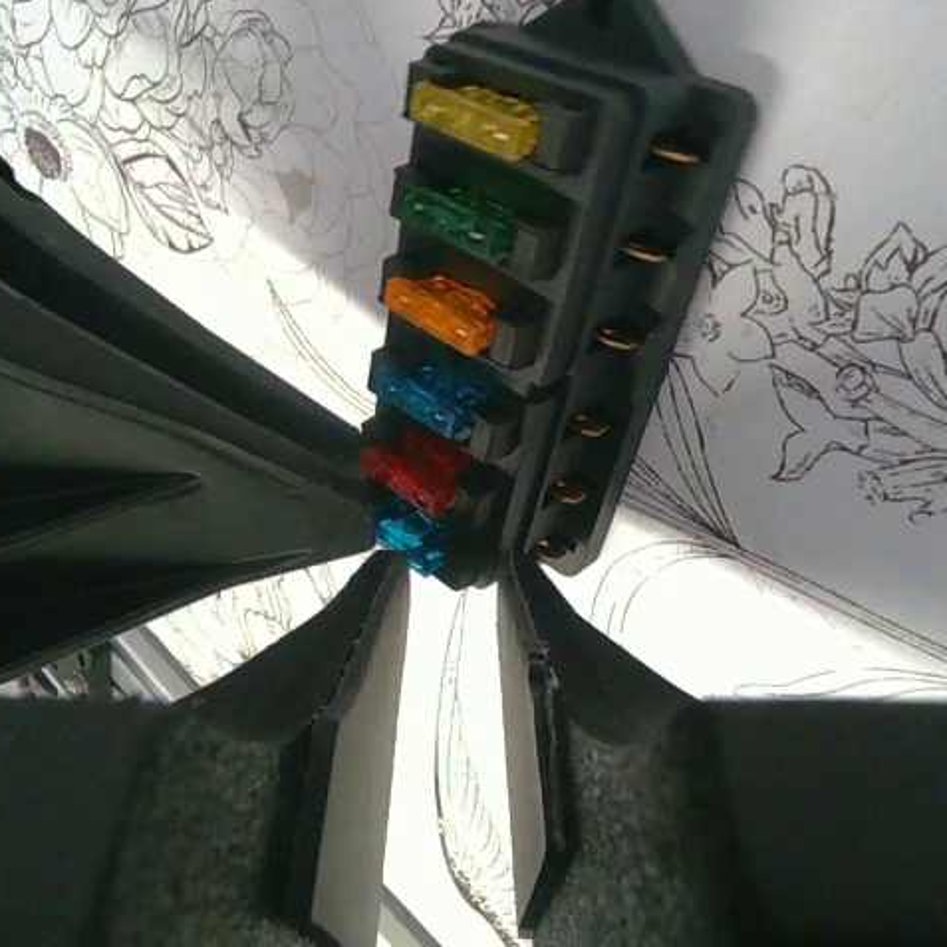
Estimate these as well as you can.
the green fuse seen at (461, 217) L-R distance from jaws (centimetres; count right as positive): 0.6
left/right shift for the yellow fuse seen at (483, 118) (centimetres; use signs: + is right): 0.9
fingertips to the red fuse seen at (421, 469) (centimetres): 2.1
